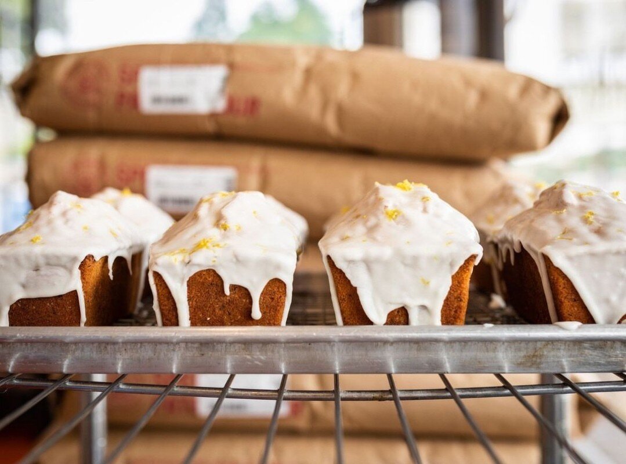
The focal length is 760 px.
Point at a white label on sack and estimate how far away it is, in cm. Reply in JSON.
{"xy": [240, 403], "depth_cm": 86.7}
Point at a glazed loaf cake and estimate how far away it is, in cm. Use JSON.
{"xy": [401, 259], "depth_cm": 53.9}
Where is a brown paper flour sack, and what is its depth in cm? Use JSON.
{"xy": [298, 100], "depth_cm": 90.0}
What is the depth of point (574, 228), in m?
0.542
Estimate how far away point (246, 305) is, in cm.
56.6
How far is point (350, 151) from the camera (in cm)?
95.4
